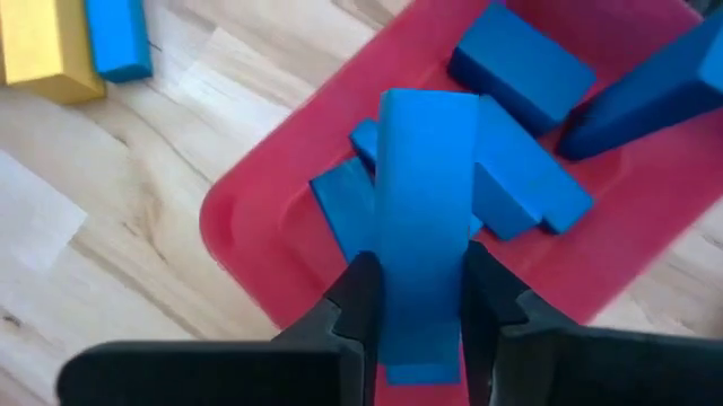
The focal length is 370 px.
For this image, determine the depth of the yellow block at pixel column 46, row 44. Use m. 0.186 m
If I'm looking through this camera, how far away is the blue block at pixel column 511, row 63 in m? 0.168 m
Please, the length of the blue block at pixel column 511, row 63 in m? 0.060 m
